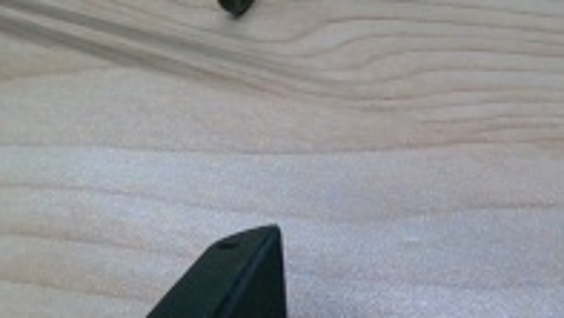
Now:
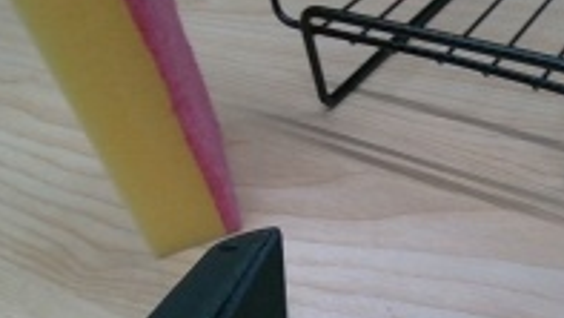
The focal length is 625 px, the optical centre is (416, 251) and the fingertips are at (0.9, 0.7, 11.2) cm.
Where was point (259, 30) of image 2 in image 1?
out of view
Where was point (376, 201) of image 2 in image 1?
out of view
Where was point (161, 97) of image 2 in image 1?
out of view
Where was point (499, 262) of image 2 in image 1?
[101, 149]
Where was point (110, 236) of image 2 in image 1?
out of view
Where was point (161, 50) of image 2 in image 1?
out of view
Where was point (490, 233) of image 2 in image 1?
[95, 105]
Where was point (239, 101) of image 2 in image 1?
out of view
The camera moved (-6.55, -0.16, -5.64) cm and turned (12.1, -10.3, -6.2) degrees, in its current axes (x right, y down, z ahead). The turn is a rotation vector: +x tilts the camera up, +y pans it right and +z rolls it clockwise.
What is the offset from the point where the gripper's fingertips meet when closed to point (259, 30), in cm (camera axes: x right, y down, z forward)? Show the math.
In image 1: out of view, so can't triangulate
Depth by eye ~ 30.6 cm
Right of the camera = (x - centre x) * depth / focal length = (259 - 416) * 30.6 / 625 = -7.7 cm
Down from the camera = (y - centre y) * depth / focal length = (30 - 251) * 30.6 / 625 = -10.8 cm
Offset = (right, down, depth) - fingertips = (-7.7, -10.8, 30.6) - (0.9, 0.7, 11.2) = (-8.6, -11.5, 19.4) cm
Would closing now pinch that exact spot? no
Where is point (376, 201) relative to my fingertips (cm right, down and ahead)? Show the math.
In image 1: out of view, so can't triangulate
Depth by eye ~ 21.7 cm
Right of the camera = (x - centre x) * depth / focal length = (376 - 416) * 21.7 / 625 = -1.4 cm
Down from the camera = (y - centre y) * depth / focal length = (201 - 251) * 21.7 / 625 = -1.7 cm
Offset = (right, down, depth) - fingertips = (-1.4, -1.7, 21.7) - (0.9, 0.7, 11.2) = (-2.3, -2.4, 10.5) cm
Would closing now pinch that exact spot? no
